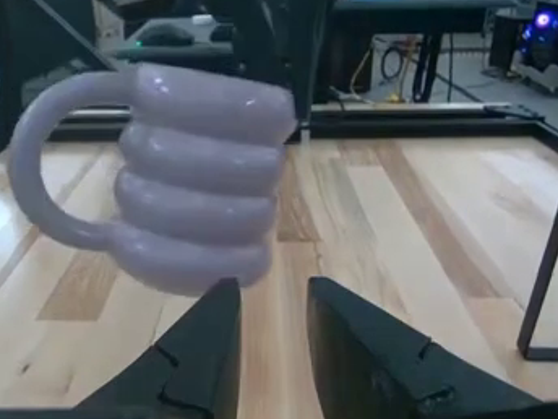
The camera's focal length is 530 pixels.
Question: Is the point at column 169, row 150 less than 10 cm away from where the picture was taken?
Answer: no

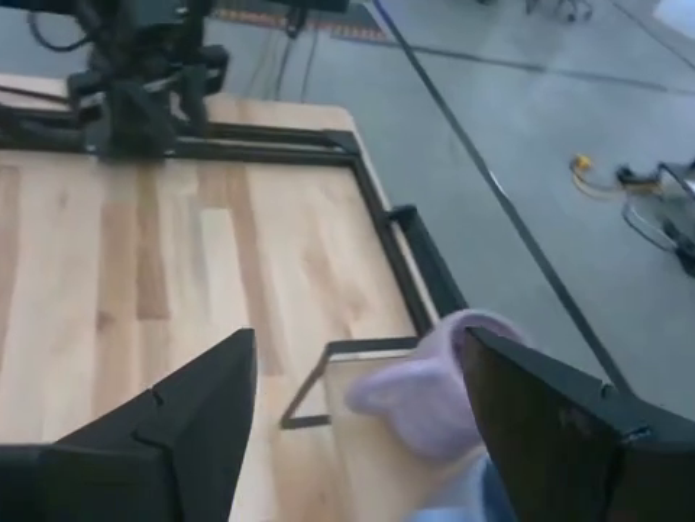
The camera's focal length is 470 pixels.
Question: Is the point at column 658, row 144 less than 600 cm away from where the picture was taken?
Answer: yes

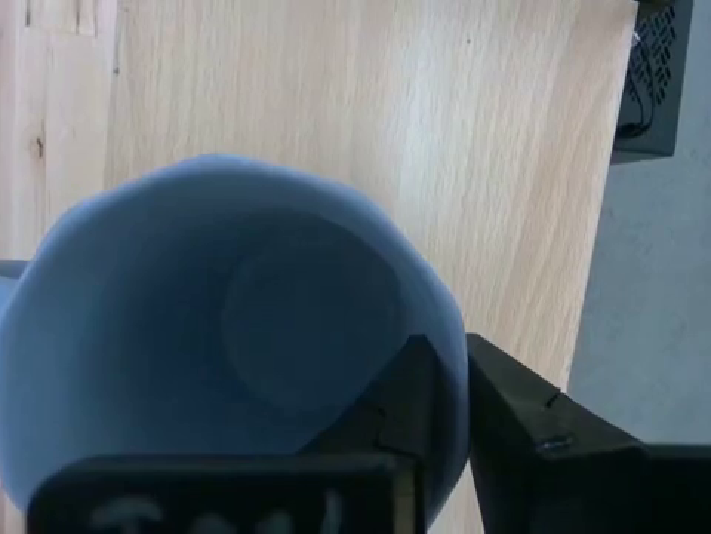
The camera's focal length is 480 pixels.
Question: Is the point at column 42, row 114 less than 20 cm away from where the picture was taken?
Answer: no

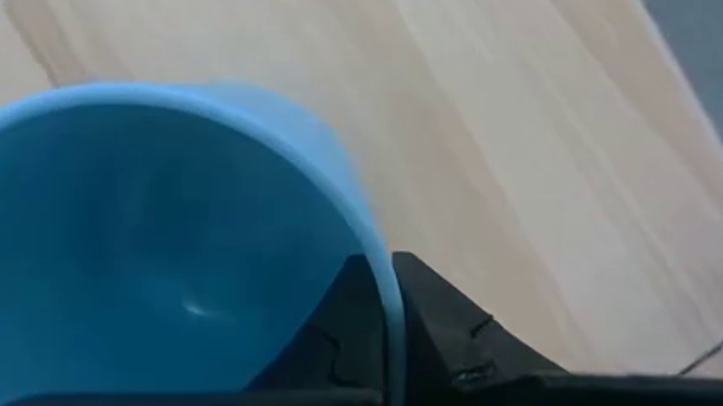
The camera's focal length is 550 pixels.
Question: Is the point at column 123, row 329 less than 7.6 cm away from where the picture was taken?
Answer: no

